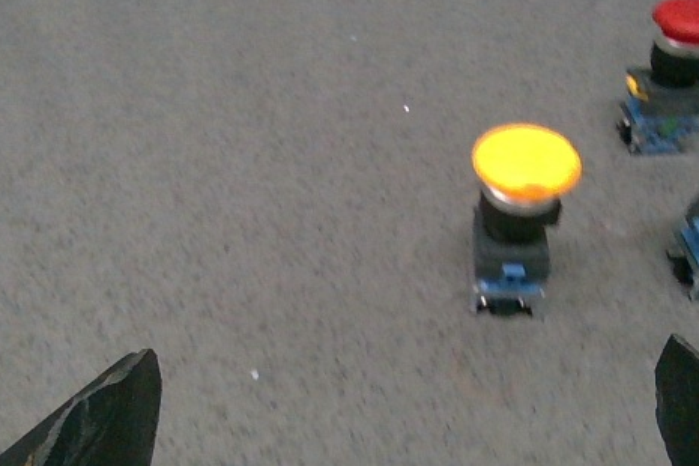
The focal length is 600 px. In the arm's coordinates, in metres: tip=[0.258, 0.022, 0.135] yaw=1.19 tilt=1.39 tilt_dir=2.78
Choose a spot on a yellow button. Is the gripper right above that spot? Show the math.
Yellow button: at (522, 221)
Where the gripper would land: below the picture
Gap right in the picture: about 0.054 m
Gap up in the picture: about 0.110 m
Picture right, in the arm's axes = (cos(yaw), sin(yaw)) = (cos(1.19), sin(1.19)) = (0.372, 0.928)
Picture up, in the arm's axes = (-sin(yaw), cos(yaw)) = (-0.928, 0.372)
Move = gap right * picture right + gap up * picture up = 0.054 * (0.372, 0.928) + 0.110 * (-0.928, 0.372) = (-0.082, 0.091) m
Goal = tip + move = (0.258, 0.022) + (-0.082, 0.091) = (0.176, 0.113) m
Distance to move = sqrt((-0.082)^2 + 0.091^2) = 0.122 m
Lined up (within 0.02 m)? 0.122 >= 0.02, so no
